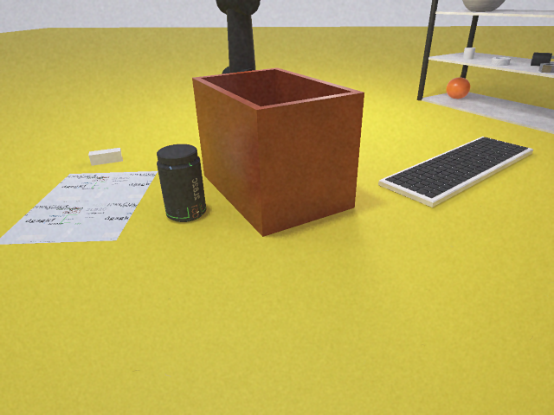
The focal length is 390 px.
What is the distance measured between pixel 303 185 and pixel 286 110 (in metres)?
0.138

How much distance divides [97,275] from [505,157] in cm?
90.0

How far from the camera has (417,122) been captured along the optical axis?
48.09 inches

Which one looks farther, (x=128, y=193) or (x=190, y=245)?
(x=128, y=193)

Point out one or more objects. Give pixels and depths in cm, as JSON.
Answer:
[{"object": "jar", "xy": [181, 182], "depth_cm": 66.9}, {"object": "block", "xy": [106, 156], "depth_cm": 96.7}, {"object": "keyboard", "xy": [454, 170], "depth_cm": 84.8}]

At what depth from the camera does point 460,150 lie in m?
0.952

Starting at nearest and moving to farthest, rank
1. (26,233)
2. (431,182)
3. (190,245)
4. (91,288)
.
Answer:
(91,288)
(190,245)
(26,233)
(431,182)

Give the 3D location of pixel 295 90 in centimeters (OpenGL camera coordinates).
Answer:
(3.9, 24.4, -80.3)

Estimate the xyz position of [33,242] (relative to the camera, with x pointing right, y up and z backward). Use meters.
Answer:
(-0.420, -0.060, -0.665)

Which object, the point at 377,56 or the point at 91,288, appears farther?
the point at 377,56

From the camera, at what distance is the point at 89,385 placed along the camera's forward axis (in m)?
0.417

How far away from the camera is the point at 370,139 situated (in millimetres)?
1089

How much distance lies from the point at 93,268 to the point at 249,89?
0.488m

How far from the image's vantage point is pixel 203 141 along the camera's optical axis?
82.9 cm

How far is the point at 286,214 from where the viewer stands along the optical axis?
2.196ft

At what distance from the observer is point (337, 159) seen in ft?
2.208

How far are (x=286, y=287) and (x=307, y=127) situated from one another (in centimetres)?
25.3

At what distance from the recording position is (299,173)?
0.645 m
